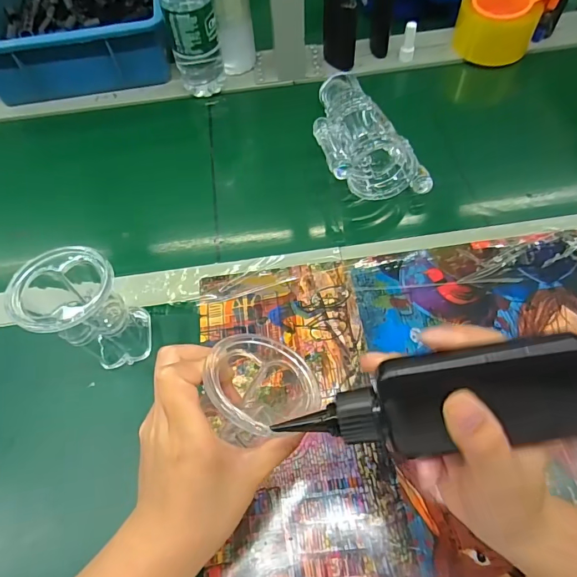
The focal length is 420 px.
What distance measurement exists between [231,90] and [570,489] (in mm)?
605

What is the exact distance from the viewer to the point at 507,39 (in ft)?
1.94

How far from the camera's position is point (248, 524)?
32.8 centimetres

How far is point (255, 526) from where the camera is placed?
32.8 centimetres

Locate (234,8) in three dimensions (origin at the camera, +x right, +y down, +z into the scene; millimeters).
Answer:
(-70, -367, 554)

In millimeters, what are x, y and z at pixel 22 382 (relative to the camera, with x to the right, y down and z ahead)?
(-252, 89, 401)

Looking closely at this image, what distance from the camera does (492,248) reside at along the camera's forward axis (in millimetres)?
448

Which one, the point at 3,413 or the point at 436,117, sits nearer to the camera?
the point at 3,413

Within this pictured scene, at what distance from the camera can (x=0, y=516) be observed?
0.34 m

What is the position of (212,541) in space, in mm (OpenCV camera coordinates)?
(-44, 145, 243)

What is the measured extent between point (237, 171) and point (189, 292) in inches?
15.18

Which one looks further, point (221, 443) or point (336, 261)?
point (336, 261)

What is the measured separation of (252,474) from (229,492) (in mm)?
16

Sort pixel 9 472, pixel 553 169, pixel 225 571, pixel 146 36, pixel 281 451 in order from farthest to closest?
pixel 553 169, pixel 146 36, pixel 9 472, pixel 225 571, pixel 281 451

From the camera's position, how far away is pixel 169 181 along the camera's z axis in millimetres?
855

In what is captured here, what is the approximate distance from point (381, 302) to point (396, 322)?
2.4cm

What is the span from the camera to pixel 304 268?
44.4cm

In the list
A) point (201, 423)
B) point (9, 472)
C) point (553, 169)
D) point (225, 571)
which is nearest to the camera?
point (201, 423)

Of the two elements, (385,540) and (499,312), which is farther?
(499,312)

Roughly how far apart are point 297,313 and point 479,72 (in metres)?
0.51

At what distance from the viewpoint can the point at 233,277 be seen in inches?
17.50

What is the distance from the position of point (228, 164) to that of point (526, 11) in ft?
1.57

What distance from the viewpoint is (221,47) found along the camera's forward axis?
58.4cm
